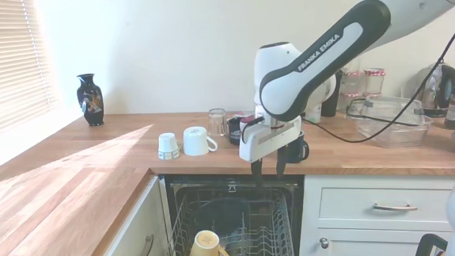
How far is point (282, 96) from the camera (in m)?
0.575
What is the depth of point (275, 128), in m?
0.744
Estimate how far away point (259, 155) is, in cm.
75.0
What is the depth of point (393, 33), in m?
0.477
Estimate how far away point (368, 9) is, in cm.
46.5
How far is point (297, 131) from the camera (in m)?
0.823
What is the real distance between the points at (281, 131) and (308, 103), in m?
0.202
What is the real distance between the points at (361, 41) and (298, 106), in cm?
14.4
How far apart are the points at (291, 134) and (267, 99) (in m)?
0.244
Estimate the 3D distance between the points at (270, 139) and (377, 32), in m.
0.341
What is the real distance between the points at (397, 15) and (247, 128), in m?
0.347
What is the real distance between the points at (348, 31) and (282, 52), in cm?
18.4
